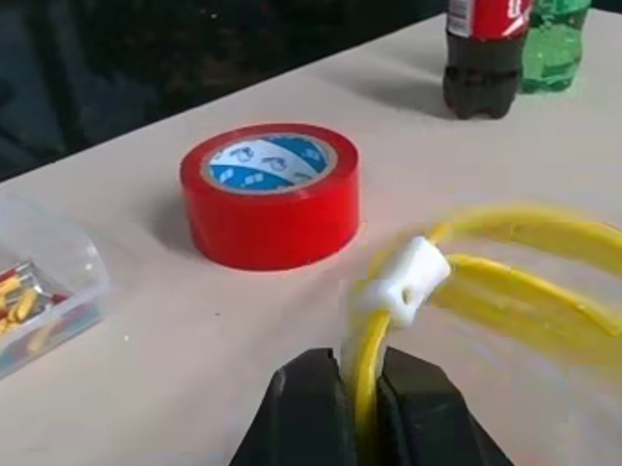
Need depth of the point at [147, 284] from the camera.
410 millimetres
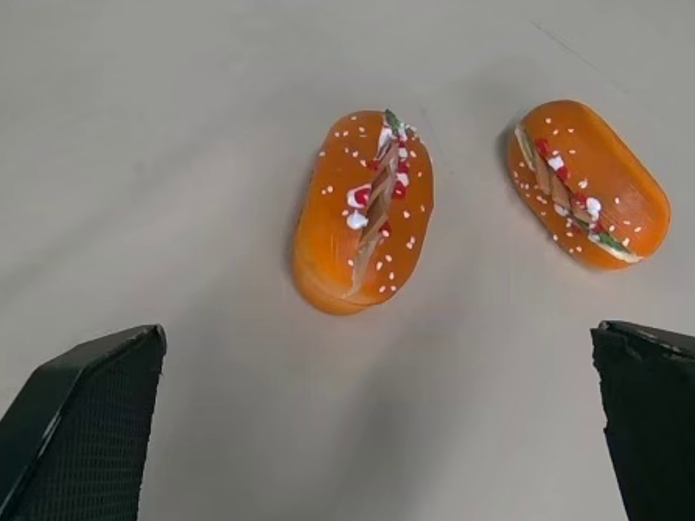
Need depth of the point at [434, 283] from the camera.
236 millimetres
